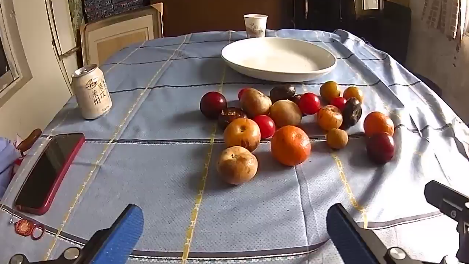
Which is closer to where the photo was taken from, the drink can or the tan apple located at (236, 164)? Out of the drink can and the tan apple located at (236, 164), closest to the camera is the tan apple.
How far does the drink can located at (88, 83) sit from the paper cup located at (255, 22)? Between the paper cup located at (255, 22) and the drink can located at (88, 83), the distance is 49.4 cm.
Is the white plate or is the paper cup the farther one from the camera? Between the white plate and the paper cup, the one lying at greater depth is the paper cup.
Before the grasp: does the tan apple located at (236, 164) fit within a 3 cm grip aperture? True or false? false
depth of the red phone The red phone has a depth from the camera of 24.0 cm.
